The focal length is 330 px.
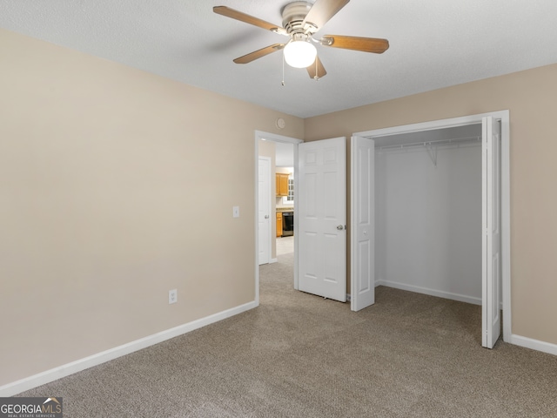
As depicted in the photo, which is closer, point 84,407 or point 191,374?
point 84,407

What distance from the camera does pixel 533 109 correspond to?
282cm

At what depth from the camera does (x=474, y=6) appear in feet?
6.24

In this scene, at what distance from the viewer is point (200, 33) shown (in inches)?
87.1

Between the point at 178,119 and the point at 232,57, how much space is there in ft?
2.79

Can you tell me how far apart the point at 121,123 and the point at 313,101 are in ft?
6.68

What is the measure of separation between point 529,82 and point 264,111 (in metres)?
2.58

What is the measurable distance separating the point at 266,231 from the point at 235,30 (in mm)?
4504

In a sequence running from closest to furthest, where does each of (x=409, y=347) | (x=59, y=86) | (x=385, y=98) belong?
(x=59, y=86)
(x=409, y=347)
(x=385, y=98)

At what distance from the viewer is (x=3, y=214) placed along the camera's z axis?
2.16 m

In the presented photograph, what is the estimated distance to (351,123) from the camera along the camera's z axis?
4082 millimetres

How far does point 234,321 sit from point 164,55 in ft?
8.38

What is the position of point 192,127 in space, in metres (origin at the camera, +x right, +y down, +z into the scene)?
(-0.84, -0.79, 3.25)

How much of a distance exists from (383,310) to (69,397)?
3059 mm

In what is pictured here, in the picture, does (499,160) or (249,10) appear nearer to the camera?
(249,10)

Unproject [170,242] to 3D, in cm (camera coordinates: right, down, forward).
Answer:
(-100, 31, 308)

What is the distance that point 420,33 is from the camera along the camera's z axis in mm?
2221

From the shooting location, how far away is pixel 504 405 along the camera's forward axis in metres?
2.08

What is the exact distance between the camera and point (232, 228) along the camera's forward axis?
364 cm

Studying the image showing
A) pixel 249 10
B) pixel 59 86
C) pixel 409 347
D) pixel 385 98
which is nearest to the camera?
pixel 249 10

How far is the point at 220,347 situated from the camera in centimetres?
287

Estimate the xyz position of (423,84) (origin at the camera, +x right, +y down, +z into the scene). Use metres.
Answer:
(1.41, -1.21, 3.23)

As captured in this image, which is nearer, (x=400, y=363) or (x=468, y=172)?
(x=400, y=363)
